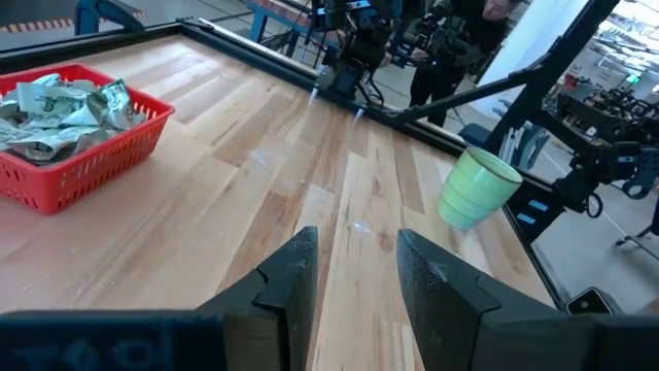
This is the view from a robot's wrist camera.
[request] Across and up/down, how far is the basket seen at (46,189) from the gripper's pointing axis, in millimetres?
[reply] Left: 211 mm / down: 24 mm
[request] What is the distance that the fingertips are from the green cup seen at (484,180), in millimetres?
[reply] Around 395 mm
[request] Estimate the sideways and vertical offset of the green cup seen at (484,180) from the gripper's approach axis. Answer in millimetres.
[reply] Right: 195 mm / down: 89 mm
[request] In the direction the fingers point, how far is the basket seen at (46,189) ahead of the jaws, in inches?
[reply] Around 4.7 in
